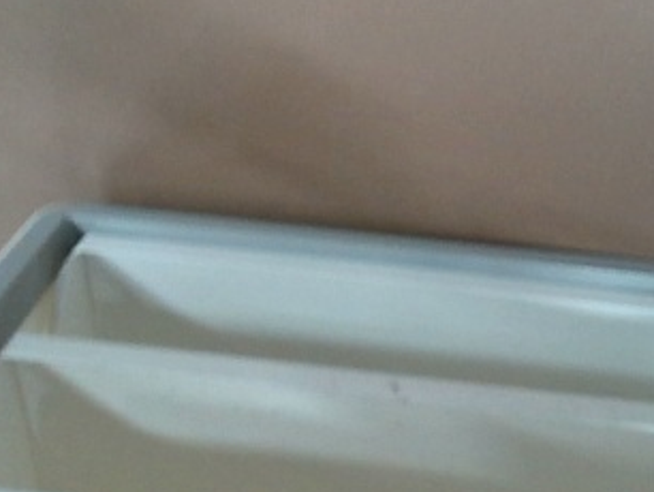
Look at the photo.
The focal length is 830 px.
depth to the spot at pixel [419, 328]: 328 millimeters
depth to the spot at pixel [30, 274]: 304 millimeters
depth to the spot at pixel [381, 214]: 335 millimeters
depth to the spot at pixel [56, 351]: 272 millimeters
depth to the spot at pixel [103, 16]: 312 millimeters
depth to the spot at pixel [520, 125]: 307 millimeters
